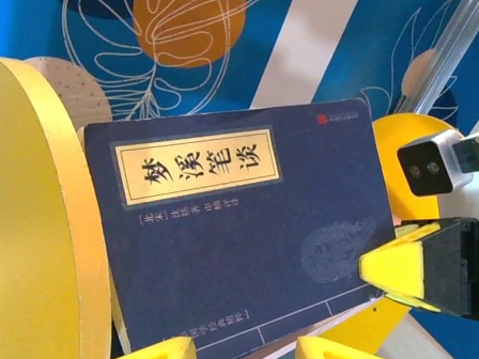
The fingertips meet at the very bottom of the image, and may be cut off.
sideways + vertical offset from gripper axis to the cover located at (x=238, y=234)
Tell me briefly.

Move 0.3 centimeters left and 4.6 centimeters down.

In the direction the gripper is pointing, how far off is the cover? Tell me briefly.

13.4 centimeters along the approach axis.

